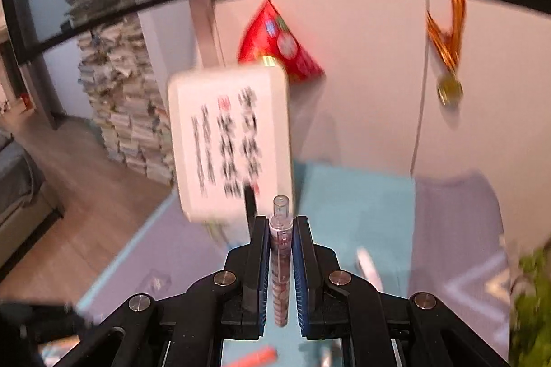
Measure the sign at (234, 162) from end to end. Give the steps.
True size ≈ 23.1 cm
Edge pixels: (224, 68), (241, 218)
Size in the image = sqrt((241 - 224)^2 + (218 - 68)^2) = 151 px
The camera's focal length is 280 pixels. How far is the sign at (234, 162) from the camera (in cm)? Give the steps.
Distance = focal length * true size / size in the image = 280 * 23.1 / 151 = 42.8 cm
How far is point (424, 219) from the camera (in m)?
0.38
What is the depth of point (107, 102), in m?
1.27
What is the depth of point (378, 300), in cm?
6.7
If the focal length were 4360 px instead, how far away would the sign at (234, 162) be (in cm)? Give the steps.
Distance = focal length * true size / size in the image = 4360 * 23.1 / 151 = 667.0 cm
